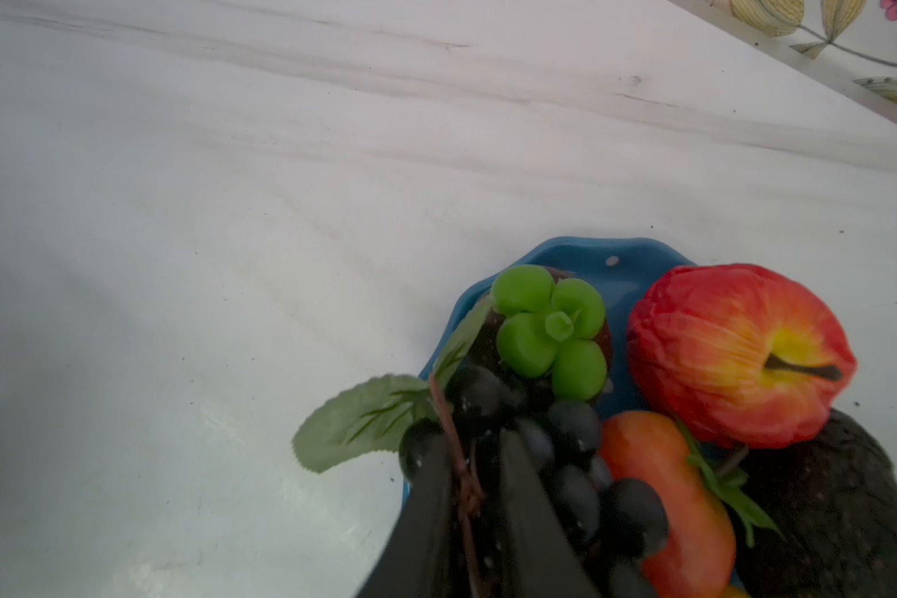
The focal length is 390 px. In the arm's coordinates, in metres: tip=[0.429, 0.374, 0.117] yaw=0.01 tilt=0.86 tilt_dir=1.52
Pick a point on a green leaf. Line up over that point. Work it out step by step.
Green leaf: at (723, 486)
Where the gripper would land: (476, 463)
Offset right in the image ≈ 0.092 m
Offset up in the image ≈ -0.011 m
Image right, in the arm's axes = (cos(yaw), sin(yaw)) = (cos(0.01), sin(0.01)) = (1.000, 0.010)
Image up, in the arm's axes = (-sin(yaw), cos(yaw)) = (-0.010, 1.000)
Move = offset right × image right + offset up × image up = 0.092 × (1.000, 0.010) + (-0.011) × (-0.010, 1.000) = (0.092, -0.010) m
New position = tip + move = (0.429, 0.374) + (0.092, -0.010) = (0.521, 0.364) m
Distance to move = √(0.092² + (-0.010)²) = 0.093 m
Lined up before moving (within 0.02 m)? 0.093 ≥ 0.02, so no
